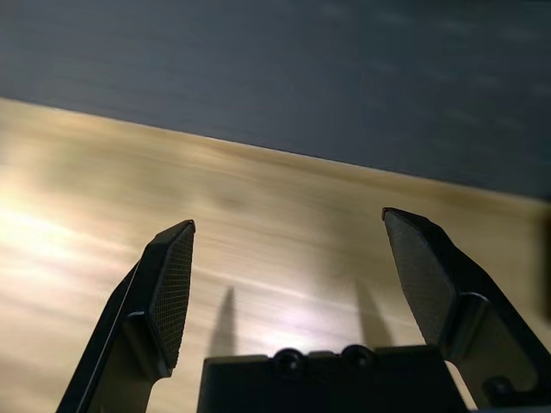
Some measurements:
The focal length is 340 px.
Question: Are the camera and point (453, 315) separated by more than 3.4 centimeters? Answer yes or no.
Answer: yes

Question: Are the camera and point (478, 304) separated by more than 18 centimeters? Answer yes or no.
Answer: no

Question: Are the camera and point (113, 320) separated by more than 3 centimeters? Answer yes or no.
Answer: yes

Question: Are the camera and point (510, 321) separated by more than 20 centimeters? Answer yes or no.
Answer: no

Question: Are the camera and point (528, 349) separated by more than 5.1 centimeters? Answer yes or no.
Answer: yes

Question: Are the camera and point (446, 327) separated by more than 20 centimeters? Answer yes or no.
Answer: no

